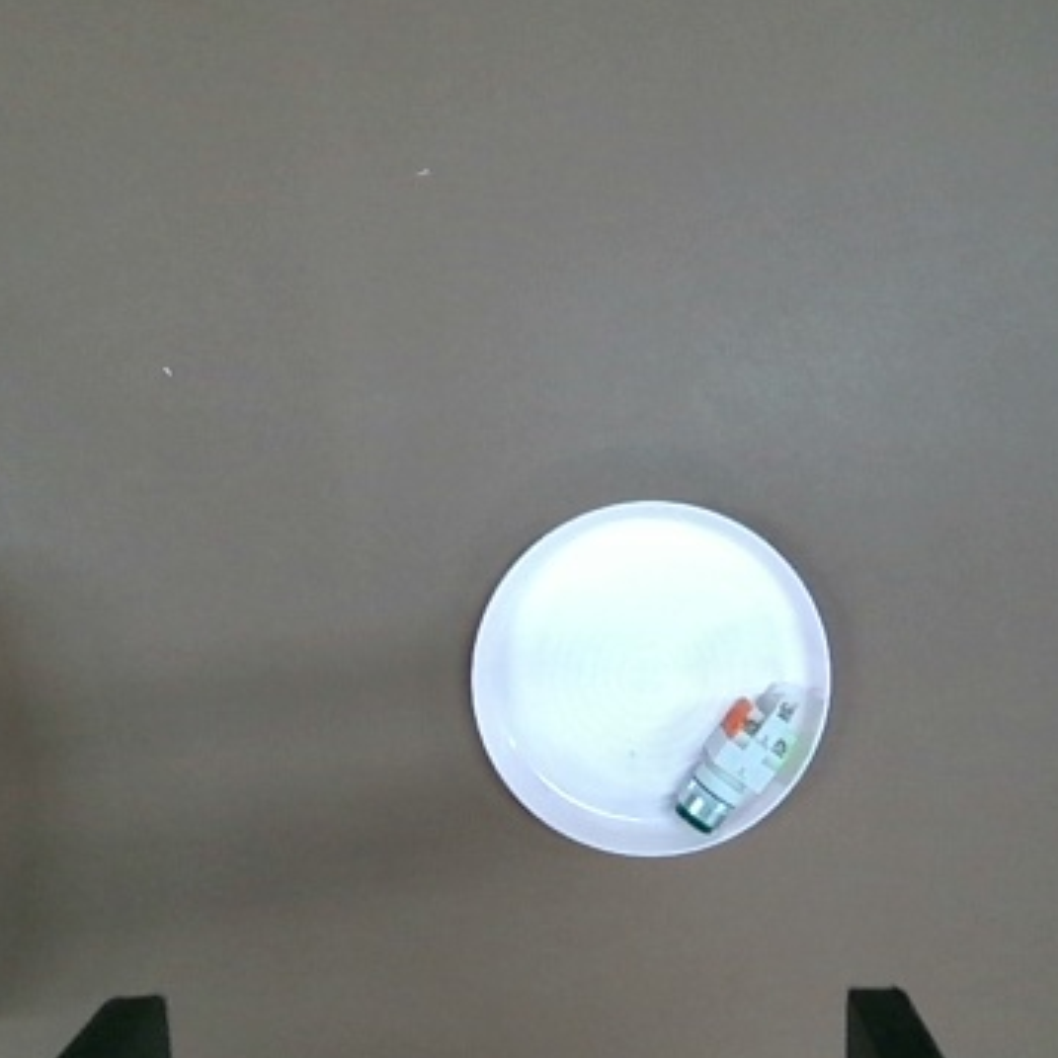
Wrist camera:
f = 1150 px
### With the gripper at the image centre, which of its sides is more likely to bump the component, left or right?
Right

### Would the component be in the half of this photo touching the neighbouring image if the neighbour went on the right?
Yes

